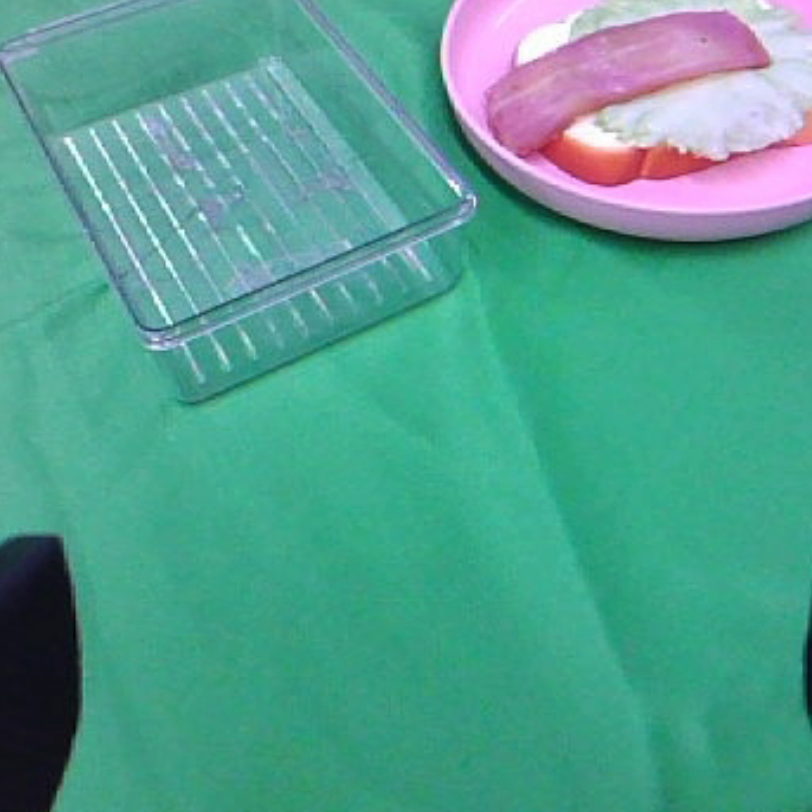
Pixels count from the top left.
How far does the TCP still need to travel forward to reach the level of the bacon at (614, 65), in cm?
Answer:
40.8 centimeters or so.
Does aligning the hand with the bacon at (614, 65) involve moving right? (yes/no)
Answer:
Yes
